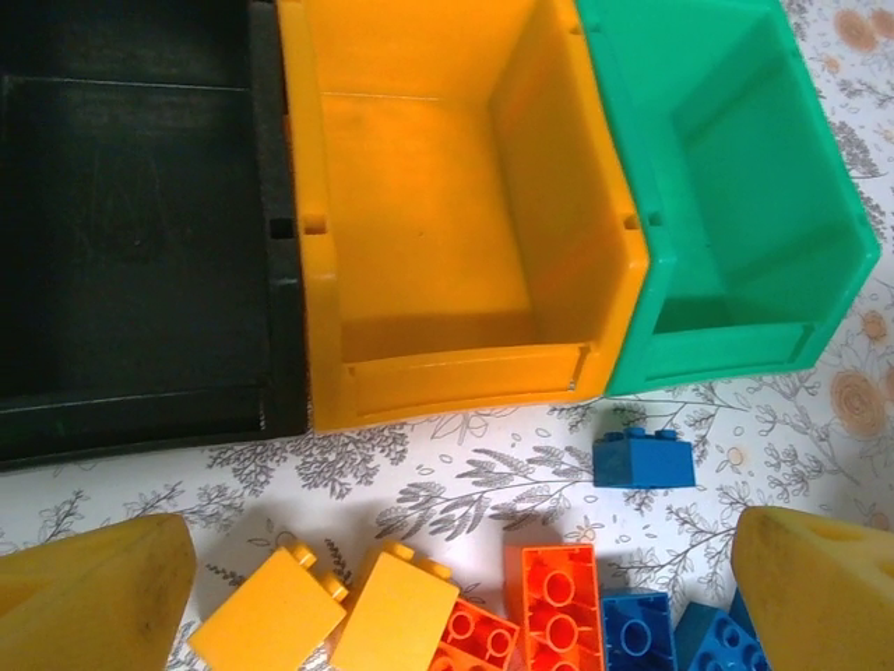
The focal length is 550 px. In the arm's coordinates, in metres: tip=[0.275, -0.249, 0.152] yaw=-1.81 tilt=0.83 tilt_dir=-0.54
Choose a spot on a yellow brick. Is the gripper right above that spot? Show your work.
Yellow brick: at (401, 607)
Going straight down, the gripper lands at: (356, 530)
Offset right in the image ≈ 0.012 m
Offset up in the image ≈ -0.025 m
Image right, in the arm's axes = (cos(yaw), sin(yaw)) = (cos(-1.81), sin(-1.81)) = (-0.237, -0.972)
Image up, in the arm's axes = (-sin(yaw), cos(yaw)) = (0.972, -0.237)
Move = offset right * image right + offset up * image up = 0.012 * (-0.237, -0.972) + (-0.025) * (0.972, -0.237) = (-0.027, -0.006) m
Goal = tip + move = (0.275, -0.249) + (-0.027, -0.006) = (0.248, -0.255) m
Length of the move = sqrt((-0.027)^2 + (-0.006)^2) = 0.028 m
Lined up (within 0.02 m)? 0.028 >= 0.02, so no
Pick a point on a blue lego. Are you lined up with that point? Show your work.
Blue lego: at (632, 460)
Going straight down, the gripper lands at: (356, 530)
Offset right in the image ≈ 0.108 m
Offset up in the image ≈ 0.025 m
Image right, in the arm's axes = (cos(yaw), sin(yaw)) = (cos(-1.81), sin(-1.81)) = (-0.237, -0.972)
Image up, in the arm's axes = (-sin(yaw), cos(yaw)) = (0.972, -0.237)
Move = offset right * image right + offset up * image up = 0.108 * (-0.237, -0.972) + 0.025 * (0.972, -0.237) = (-0.001, -0.111) m
Goal = tip + move = (0.275, -0.249) + (-0.001, -0.111) = (0.274, -0.360) m
Length of the move = sqrt((-0.001)^2 + (-0.111)^2) = 0.111 m
Lined up (within 0.02 m)? 0.111 >= 0.02, so no
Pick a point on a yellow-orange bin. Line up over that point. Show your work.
Yellow-orange bin: at (477, 257)
Going straight down, the gripper lands at: (356, 530)
Offset right in the image ≈ 0.052 m
Offset up in the image ≈ 0.124 m
Image right, in the arm's axes = (cos(yaw), sin(yaw)) = (cos(-1.81), sin(-1.81)) = (-0.237, -0.972)
Image up, in the arm's axes = (-sin(yaw), cos(yaw)) = (0.972, -0.237)
Move = offset right * image right + offset up * image up = 0.052 * (-0.237, -0.972) + 0.124 * (0.972, -0.237) = (0.108, -0.080) m
Goal = tip + move = (0.275, -0.249) + (0.108, -0.080) = (0.383, -0.329) m
Length of the move = sqrt(0.108^2 + (-0.080)^2) = 0.134 m
Lined up before the move (within 0.02 m)? 0.134 >= 0.02, so no
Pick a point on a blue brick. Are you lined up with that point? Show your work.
Blue brick: at (713, 643)
Going straight down, the gripper lands at: (356, 530)
Offset right in the image ≈ 0.148 m
Offset up in the image ≈ -0.048 m
Image right, in the arm's axes = (cos(yaw), sin(yaw)) = (cos(-1.81), sin(-1.81)) = (-0.237, -0.972)
Image up, in the arm's axes = (-sin(yaw), cos(yaw)) = (0.972, -0.237)
Move = offset right * image right + offset up * image up = 0.148 * (-0.237, -0.972) + (-0.048) * (0.972, -0.237) = (-0.082, -0.132) m
Goal = tip + move = (0.275, -0.249) + (-0.082, -0.132) = (0.193, -0.381) m
Length of the move = sqrt((-0.082)^2 + (-0.132)^2) = 0.155 m
Lined up (within 0.02 m)? 0.155 >= 0.02, so no
